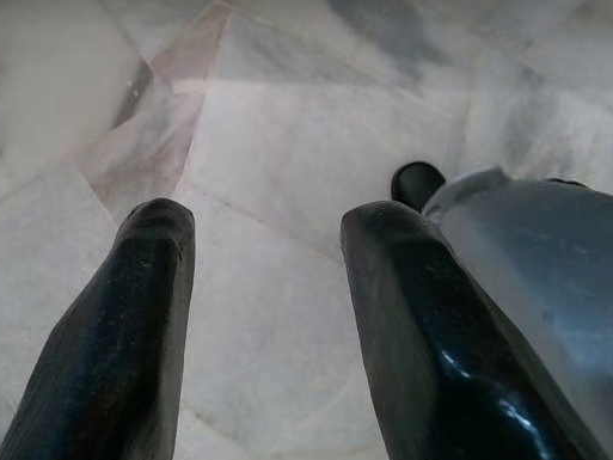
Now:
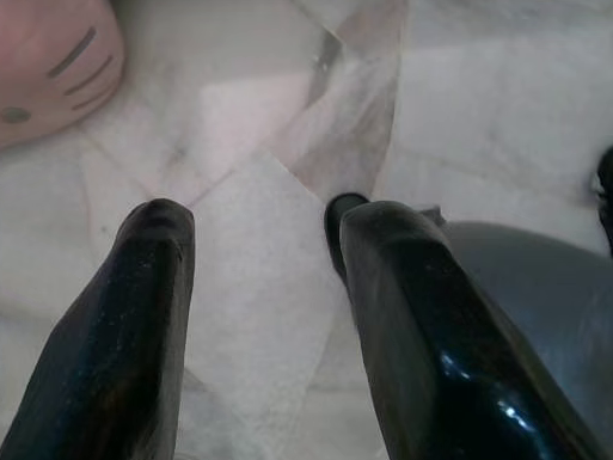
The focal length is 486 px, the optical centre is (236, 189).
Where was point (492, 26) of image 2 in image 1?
[288, 82]
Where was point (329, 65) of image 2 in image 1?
[139, 92]
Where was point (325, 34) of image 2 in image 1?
[141, 62]
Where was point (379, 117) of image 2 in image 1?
[177, 149]
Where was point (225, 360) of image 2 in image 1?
[5, 350]
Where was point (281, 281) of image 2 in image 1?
[65, 286]
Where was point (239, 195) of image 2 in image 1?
[42, 200]
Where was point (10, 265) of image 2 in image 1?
out of view
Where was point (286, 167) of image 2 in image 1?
[87, 181]
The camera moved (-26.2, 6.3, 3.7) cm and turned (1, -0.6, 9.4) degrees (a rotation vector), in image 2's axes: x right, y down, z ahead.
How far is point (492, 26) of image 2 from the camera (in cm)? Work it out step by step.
Match in image 1: (288, 82)
Lens distortion: small
Corrected for the turn = (288, 82) rotated by (-1, 0.6, -9.4) degrees = (275, 83)
Shift in x = 275 - 492 = -217 px
Pixels from centre = 275 - 236 = 39 px
Depth = (focal length * move right - pixels from centre * move ahead) / shift = (486 * (-26.2) - 39 * 3.7) / (-217) = (-12733.2 - 144.3) / (-217) = -12877.5 / (-217) = 59.3 cm
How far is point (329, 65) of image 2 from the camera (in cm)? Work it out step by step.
Match in image 1: (139, 92)
Lens distortion: small
Corrected for the turn = (139, 92) rotated by (-1, 0.6, -9.4) degrees = (131, 118)
Shift in x = 131 - 329 = -198 px
Pixels from centre = 131 - 236 = -105 px
Depth = (focal length * move right - pixels from centre * move ahead) / shift = (486 * (-26.2) - (-105) * 3.7) / (-198) = (-12733.2 - (-388.5)) / (-198) = -12344.7 / (-198) = 62.3 cm
